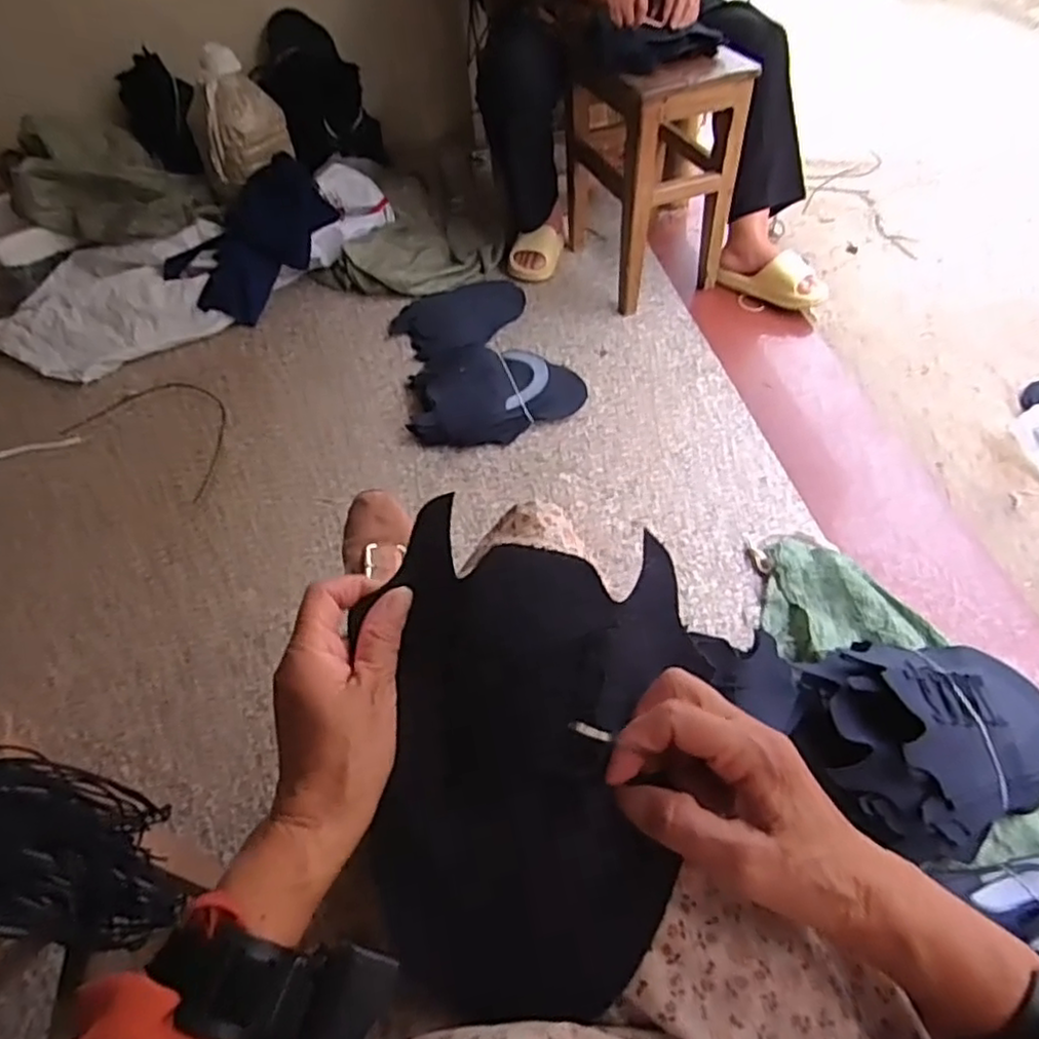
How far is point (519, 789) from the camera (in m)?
0.338
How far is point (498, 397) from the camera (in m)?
1.213
